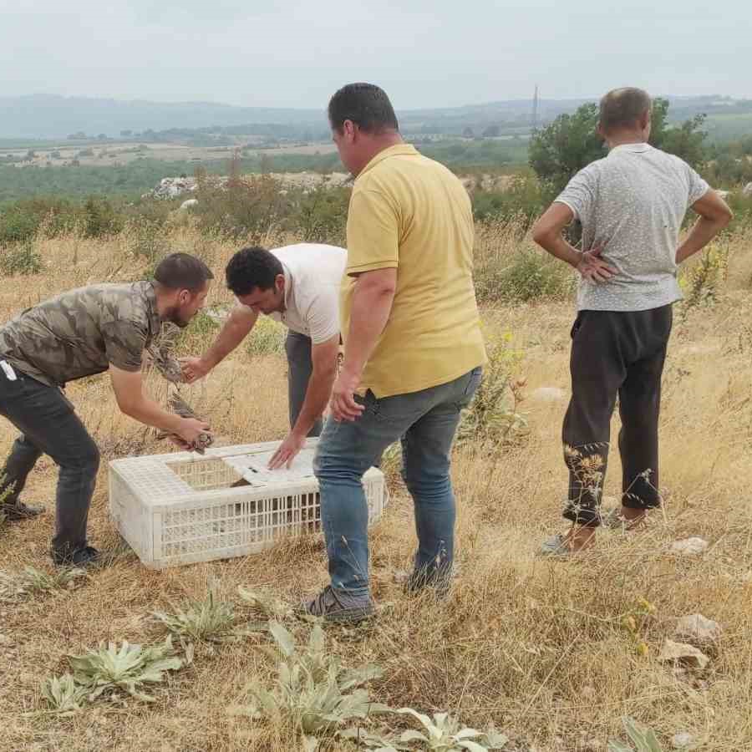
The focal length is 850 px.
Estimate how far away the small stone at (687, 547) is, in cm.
343.2
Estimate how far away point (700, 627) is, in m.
2.77
